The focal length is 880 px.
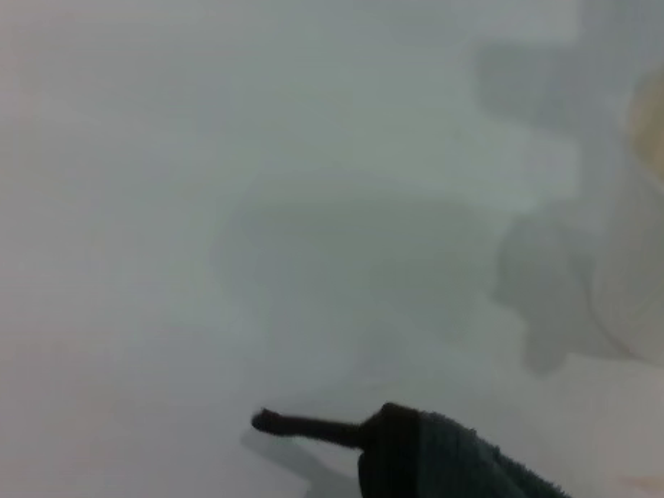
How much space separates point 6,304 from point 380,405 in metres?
0.128

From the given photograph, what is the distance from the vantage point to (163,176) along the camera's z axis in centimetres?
33.2

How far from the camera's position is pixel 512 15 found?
39.9 centimetres

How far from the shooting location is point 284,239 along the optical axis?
12.38 inches

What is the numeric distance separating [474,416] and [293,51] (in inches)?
7.28

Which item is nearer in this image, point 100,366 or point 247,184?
point 100,366

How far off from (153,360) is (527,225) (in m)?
0.142

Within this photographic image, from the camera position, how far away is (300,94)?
363 millimetres

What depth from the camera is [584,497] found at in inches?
10.13

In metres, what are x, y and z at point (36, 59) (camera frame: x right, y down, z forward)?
(-0.124, -0.080, 0.371)

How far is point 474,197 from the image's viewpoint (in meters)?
0.330

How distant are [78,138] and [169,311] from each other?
0.301 ft

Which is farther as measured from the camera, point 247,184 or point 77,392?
point 247,184

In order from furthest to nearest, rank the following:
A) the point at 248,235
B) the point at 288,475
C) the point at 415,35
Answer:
the point at 415,35, the point at 248,235, the point at 288,475

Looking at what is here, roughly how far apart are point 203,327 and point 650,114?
0.154 meters

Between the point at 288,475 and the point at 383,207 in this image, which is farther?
the point at 383,207

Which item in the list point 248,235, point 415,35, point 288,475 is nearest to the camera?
point 288,475

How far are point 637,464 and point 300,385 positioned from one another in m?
0.105

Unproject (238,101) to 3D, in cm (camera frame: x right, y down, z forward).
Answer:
(-3.8, -6.1, 35.9)

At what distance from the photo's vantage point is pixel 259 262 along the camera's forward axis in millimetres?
308

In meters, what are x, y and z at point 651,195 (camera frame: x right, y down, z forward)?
(0.086, -0.015, 0.236)

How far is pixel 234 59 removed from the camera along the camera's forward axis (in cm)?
37.5

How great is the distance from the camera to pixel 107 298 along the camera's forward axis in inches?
11.69
